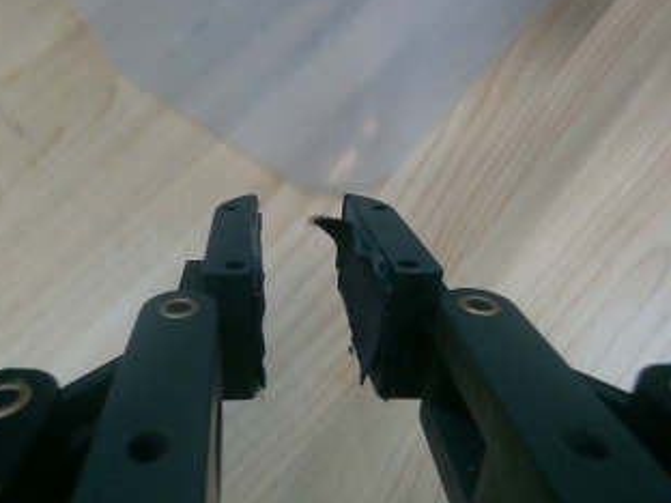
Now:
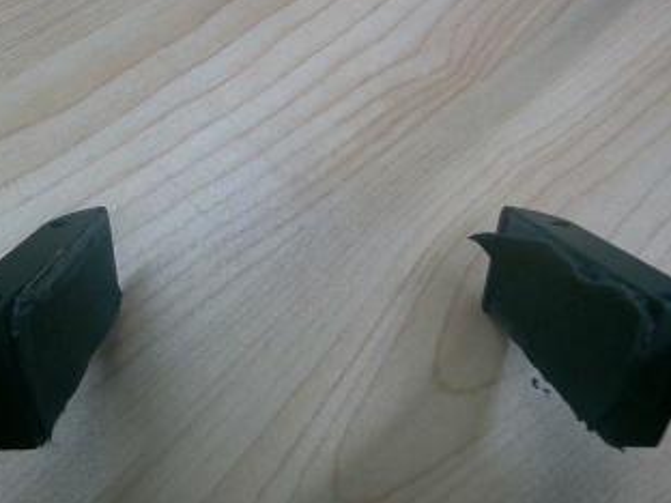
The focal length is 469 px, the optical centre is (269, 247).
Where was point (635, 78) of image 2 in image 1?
[572, 260]
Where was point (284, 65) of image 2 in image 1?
[287, 289]
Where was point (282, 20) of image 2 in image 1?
[281, 246]
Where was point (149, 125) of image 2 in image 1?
hidden
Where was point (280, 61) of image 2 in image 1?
[283, 285]
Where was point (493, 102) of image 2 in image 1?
hidden
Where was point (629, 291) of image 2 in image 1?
on the gripper
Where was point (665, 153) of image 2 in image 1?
[603, 331]
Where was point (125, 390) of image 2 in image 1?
out of view
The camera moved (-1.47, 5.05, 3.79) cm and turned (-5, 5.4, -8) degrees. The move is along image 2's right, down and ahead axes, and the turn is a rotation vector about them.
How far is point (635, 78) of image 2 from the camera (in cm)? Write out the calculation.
Same point in image 1: (572, 260)
Lens distortion: small
Without the rotation = (572, 260) rotated by (5, -5.4, 8) degrees = (511, 256)
Shift in y = 256 - 78 = 178 px
Pixels from centre = 256 - 247 = 9 px
Depth = (focal length * move down - pixels from centre * move ahead) / shift = (469 * 5.05 - 9 * 3.79) / 178 = (2368.45 - 34.11) / 178 = 2334.34 / 178 = 13.1 cm
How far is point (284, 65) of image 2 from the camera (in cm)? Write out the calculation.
Same point in image 1: (287, 289)
Lens distortion: small
Without the rotation = (287, 289) rotated by (5, -5.4, 8) degrees = (240, 247)
Shift in y = 247 - 65 = 182 px
Pixels from centre = 247 - 247 = 0 px
Depth = (focal length * move down - pixels from centre * move ahead) / shift = (469 * 5.05 - 0 * 3.79) / 182 = (2368.45 - 0) / 182 = 2368.45 / 182 = 13.0 cm
